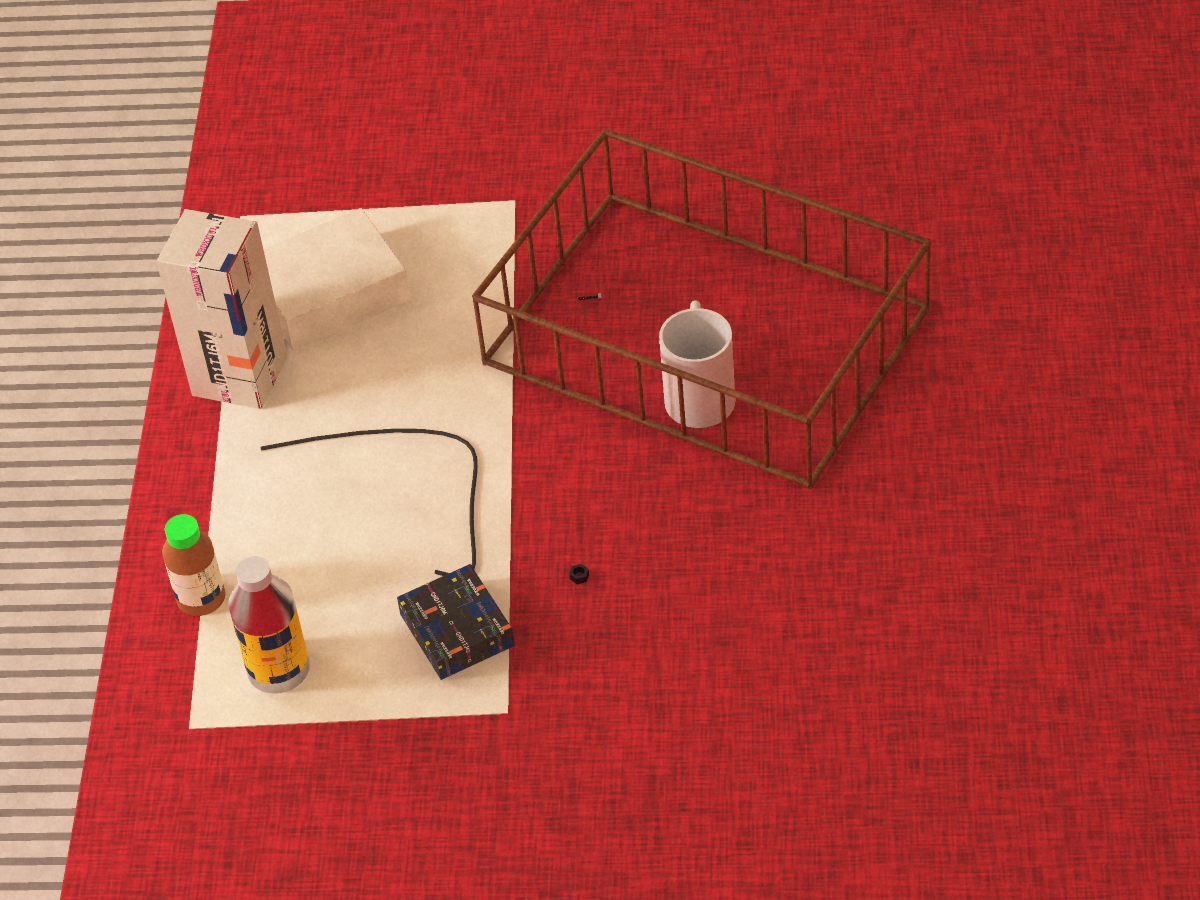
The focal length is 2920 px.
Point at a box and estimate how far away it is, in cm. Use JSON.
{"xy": [455, 621], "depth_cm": 265.1}
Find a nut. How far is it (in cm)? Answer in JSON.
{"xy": [579, 570], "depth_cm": 271.3}
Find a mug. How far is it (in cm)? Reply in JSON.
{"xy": [701, 356], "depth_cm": 283.8}
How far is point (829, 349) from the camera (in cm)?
287.5
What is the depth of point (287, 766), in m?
2.596
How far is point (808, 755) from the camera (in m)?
2.565
